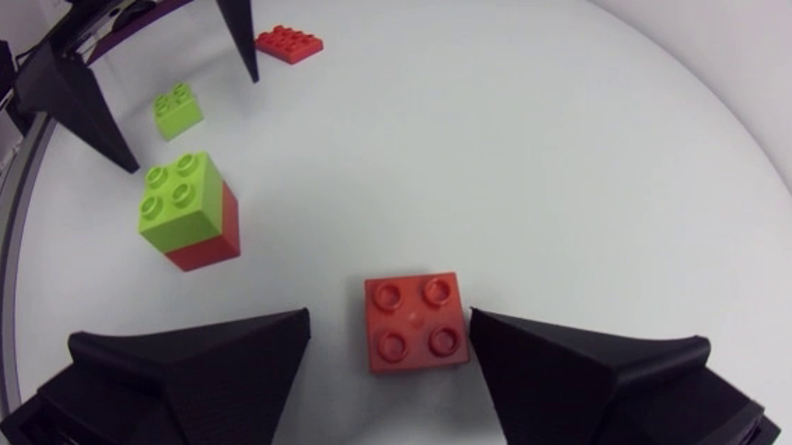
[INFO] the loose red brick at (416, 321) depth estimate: 10 centimeters
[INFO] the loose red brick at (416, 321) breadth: 3 centimeters
